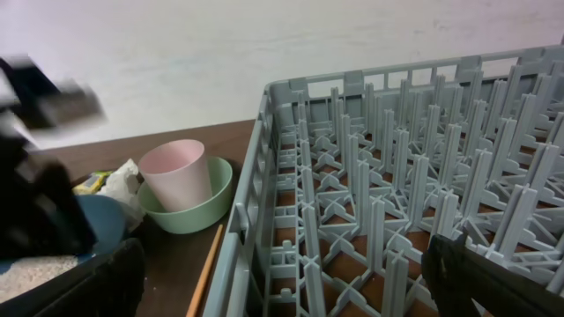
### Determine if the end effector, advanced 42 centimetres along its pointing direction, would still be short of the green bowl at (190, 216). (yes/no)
no

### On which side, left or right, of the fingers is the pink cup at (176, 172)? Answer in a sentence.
For alignment with the pink cup at (176, 172), the direction of travel is left.

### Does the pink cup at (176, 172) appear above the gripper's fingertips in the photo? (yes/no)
Yes.

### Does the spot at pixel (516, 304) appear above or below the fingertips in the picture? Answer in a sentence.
In the picture, the spot at pixel (516, 304) is below the fingertips.

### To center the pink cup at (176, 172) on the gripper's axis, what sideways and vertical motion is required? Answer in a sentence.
The in-plane displacement from the gripper axis to the pink cup at (176, 172) amounts to 10.8 centimetres to the left and 6.6 centimetres down.

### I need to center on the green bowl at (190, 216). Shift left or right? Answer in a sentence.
Relative to my fingers, the green bowl at (190, 216) is on my left.

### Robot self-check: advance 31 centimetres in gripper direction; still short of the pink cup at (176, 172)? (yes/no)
no

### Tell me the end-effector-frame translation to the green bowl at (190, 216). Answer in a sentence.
Using the gripper's own axes, the move from the fingertips to the green bowl at (190, 216) is 9.8 centimetres to the left, 11.8 centimetres down and 18.6 centimetres forward.

